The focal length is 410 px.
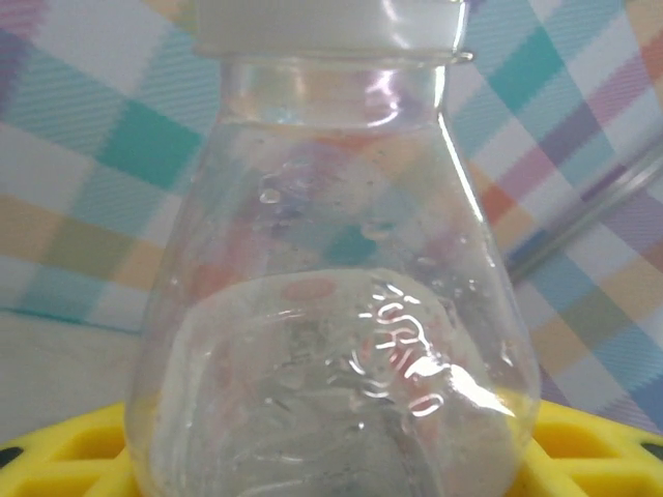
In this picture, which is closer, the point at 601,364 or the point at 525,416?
the point at 525,416

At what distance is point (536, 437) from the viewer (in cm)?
7.0

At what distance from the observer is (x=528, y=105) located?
1.918ft

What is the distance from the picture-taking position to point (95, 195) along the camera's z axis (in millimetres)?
479

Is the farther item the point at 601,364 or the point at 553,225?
the point at 553,225

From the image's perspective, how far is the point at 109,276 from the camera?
56.7 centimetres

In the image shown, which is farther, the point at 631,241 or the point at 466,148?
the point at 631,241

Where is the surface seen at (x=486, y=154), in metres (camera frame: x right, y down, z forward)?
(0.249, -0.147, 0.627)

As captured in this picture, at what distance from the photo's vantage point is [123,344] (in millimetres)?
614

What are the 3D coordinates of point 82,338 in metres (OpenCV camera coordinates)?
(-0.348, 0.126, 0.576)

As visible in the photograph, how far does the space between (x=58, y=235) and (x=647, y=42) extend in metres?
0.84

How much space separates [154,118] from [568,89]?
567mm

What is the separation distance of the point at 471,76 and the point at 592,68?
7.91 inches

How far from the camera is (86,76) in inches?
15.49

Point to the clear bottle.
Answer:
(332, 311)

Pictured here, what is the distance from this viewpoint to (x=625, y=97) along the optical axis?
0.64 meters

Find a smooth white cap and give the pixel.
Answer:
(326, 23)

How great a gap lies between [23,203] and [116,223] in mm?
98

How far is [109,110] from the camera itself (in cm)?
42.1
